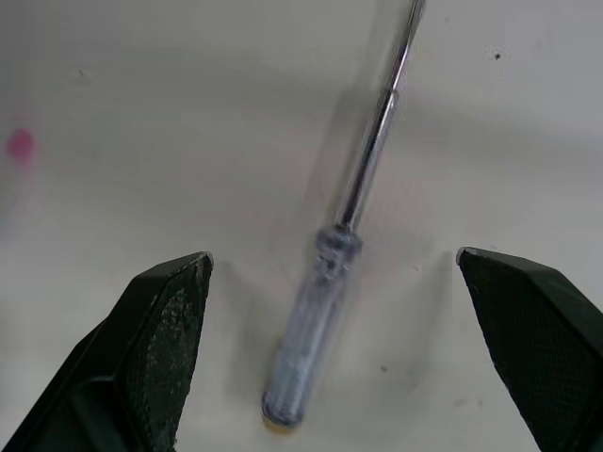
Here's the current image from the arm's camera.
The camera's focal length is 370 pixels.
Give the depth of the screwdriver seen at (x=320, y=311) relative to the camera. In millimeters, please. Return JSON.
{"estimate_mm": 108}
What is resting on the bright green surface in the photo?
The surface is pale grey or off-white rather than bright green, and a hand tool is resting on it.
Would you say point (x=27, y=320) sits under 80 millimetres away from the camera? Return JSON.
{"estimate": false}
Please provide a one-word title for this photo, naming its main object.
Screwdriver
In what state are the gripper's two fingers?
Open and apart
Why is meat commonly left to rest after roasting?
Resting allows the juices to redistribute, so that fewer are lost when the meat is carved.
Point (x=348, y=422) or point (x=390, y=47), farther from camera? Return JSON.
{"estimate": "point (x=348, y=422)"}
